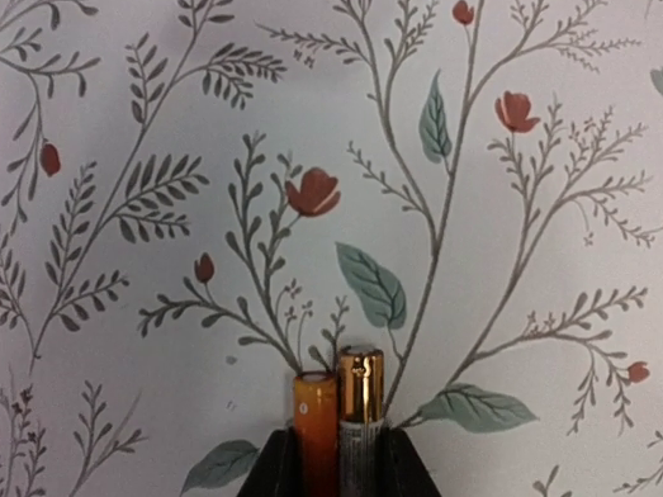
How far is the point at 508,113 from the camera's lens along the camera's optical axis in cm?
10.1

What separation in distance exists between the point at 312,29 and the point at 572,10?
78 mm

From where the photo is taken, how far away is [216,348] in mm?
102

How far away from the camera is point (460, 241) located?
0.10 meters

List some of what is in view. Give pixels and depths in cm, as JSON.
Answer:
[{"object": "worktop", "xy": [544, 184], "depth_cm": 10.0}, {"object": "batteries", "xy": [360, 453], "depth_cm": 9.1}]

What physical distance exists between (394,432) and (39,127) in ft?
0.43

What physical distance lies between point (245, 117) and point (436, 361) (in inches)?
3.01

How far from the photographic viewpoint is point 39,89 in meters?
0.11

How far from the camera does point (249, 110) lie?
0.10 meters

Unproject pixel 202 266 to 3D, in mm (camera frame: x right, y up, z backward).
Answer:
(-32, -5, -103)

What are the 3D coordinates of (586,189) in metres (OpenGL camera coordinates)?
(0.066, 0.015, -0.099)

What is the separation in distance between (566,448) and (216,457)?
9.1 cm

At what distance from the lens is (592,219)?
9.8 centimetres

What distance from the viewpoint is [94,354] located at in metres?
0.10

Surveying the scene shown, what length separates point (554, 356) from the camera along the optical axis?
0.10 m
